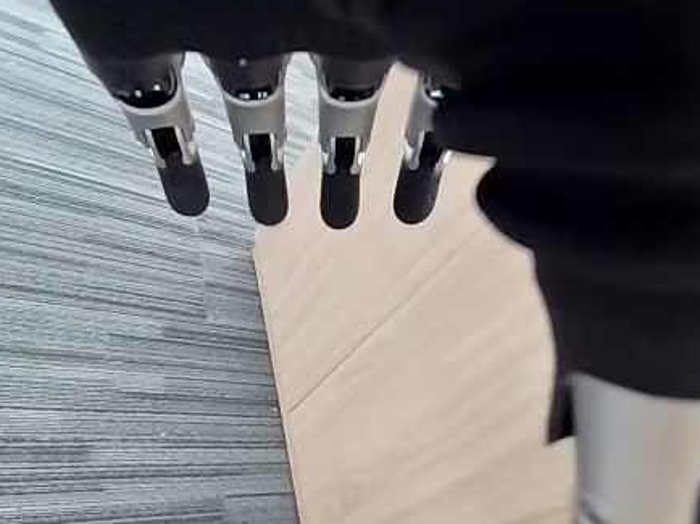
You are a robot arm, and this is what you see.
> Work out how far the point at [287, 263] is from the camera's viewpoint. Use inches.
31.9 inches
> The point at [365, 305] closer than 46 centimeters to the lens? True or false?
false
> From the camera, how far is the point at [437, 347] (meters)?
0.527 meters
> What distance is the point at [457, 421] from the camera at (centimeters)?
48.9 centimeters
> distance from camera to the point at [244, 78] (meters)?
0.128 meters
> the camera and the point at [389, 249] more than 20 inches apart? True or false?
true
